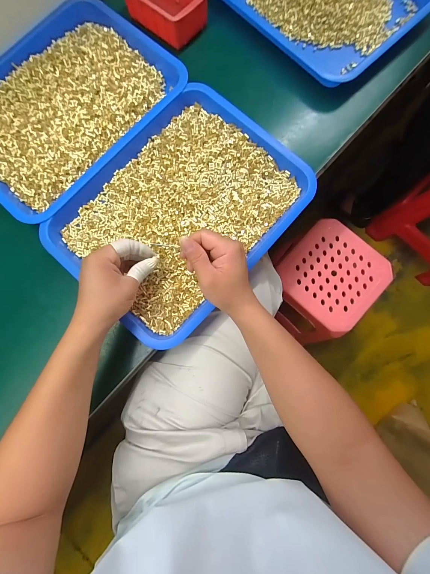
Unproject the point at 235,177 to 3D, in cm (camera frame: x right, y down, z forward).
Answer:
(3.5, -18.8, 43.6)

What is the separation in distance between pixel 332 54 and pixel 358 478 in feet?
2.213

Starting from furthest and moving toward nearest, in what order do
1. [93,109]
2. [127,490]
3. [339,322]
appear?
[339,322]
[93,109]
[127,490]

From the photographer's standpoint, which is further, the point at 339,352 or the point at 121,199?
the point at 339,352

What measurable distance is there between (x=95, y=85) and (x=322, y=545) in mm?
692

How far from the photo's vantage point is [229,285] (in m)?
0.313

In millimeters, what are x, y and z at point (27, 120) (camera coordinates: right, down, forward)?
(-324, -287, 438)

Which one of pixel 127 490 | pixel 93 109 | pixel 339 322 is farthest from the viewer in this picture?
pixel 339 322

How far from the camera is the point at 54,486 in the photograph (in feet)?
0.940

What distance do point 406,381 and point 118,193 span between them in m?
1.287

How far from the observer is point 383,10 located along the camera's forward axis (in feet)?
1.568

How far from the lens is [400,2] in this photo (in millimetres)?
484

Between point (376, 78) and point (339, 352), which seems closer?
point (376, 78)

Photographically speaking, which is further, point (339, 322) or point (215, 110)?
point (339, 322)

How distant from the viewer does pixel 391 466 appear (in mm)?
280

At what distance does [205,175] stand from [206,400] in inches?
14.78

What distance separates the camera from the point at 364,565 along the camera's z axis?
0.206m

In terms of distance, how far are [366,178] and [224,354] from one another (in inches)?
42.90

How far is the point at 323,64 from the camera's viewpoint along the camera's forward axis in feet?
1.543

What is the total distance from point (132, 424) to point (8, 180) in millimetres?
461

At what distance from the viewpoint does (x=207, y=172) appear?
17.27 inches

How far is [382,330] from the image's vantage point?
1134 millimetres

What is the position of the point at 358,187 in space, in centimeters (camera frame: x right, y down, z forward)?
(63.9, -44.6, 113.1)
